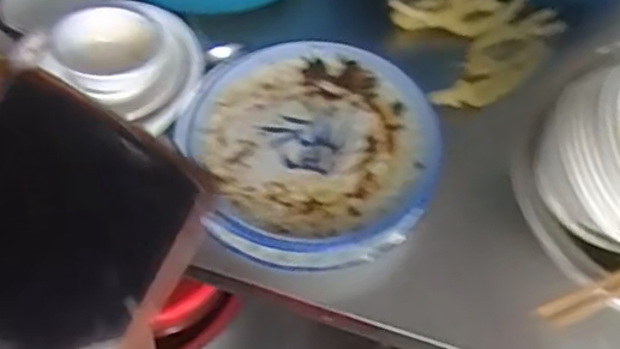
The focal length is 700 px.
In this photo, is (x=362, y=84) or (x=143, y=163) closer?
(x=143, y=163)

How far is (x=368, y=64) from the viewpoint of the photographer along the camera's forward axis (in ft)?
2.394

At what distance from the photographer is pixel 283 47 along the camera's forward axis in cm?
74.0

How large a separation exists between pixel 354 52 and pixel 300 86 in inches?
2.73

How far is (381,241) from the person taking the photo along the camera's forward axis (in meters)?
0.634

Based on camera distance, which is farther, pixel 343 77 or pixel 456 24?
pixel 456 24

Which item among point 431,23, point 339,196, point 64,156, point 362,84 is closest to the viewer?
point 64,156

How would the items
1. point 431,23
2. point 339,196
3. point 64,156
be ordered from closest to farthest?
point 64,156
point 339,196
point 431,23

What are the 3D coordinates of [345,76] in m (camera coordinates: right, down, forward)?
(0.037, -0.103, 0.728)

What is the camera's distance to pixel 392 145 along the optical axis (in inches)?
27.05

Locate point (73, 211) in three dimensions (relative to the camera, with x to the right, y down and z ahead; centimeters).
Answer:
(-7.4, 1.1, 21.8)

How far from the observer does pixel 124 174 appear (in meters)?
0.208

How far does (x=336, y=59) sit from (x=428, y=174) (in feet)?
0.563

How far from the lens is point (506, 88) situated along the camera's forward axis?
30.74 inches

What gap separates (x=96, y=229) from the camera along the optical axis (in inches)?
8.67

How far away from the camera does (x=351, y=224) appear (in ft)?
2.074

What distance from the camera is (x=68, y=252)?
22.6 cm

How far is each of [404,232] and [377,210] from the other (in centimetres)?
3.1

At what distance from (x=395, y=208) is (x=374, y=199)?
0.077ft

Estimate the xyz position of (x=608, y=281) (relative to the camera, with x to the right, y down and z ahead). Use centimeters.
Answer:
(23.2, 8.2, 56.8)

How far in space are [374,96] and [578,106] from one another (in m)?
0.201

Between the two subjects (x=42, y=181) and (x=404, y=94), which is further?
(x=404, y=94)

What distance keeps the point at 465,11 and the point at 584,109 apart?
284mm
